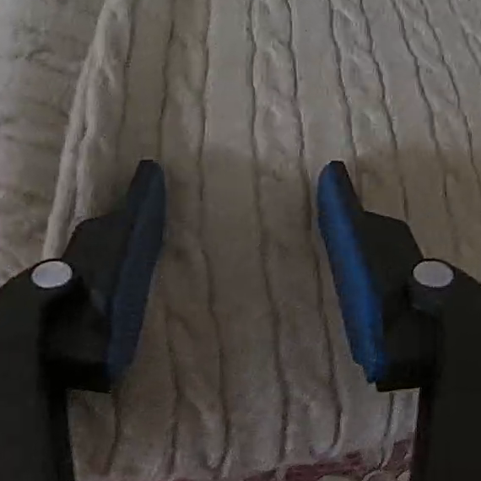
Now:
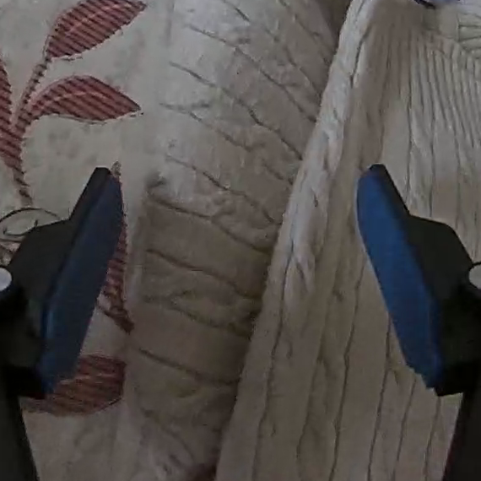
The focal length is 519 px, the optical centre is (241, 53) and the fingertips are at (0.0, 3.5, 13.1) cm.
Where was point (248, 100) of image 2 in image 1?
out of view
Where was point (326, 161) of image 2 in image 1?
out of view
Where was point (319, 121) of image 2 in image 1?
out of view
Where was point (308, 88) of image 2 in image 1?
out of view
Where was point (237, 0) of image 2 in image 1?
out of view
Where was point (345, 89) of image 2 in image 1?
out of view
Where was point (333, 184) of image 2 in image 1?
[136, 3]
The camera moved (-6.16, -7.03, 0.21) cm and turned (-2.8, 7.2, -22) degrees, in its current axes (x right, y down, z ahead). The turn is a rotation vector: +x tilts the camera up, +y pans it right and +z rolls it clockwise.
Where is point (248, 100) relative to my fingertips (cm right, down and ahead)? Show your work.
Match in image 1: out of view, so can't triangulate
Depth by eye: about 15.3 cm
Right of the camera = (x - centre x) * depth / focal length = (248 - 241) * 15.3 / 519 = 0.2 cm
Down from the camera = (y - centre y) * depth / focal length = (100 - 53) * 15.3 / 519 = 1.4 cm
Offset = (right, down, depth) - fingertips = (0.2, 1.4, 15.3) - (0.0, 3.5, 13.1) = (0.2, -2.1, 2.2) cm
Is that point where the fingertips would close? no
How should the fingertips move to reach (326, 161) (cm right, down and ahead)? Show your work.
Match in image 1: out of view, so can't triangulate
Depth by eye: about 14.7 cm
Right of the camera = (x - centre x) * depth / focal length = (326 - 241) * 14.7 / 519 = 2.4 cm
Down from the camera = (y - centre y) * depth / focal length = (161 - 53) * 14.7 / 519 = 3.1 cm
Offset = (right, down, depth) - fingertips = (2.4, 3.1, 14.7) - (0.0, 3.5, 13.1) = (2.4, -0.4, 1.6) cm
Is that point where the fingertips would close? no
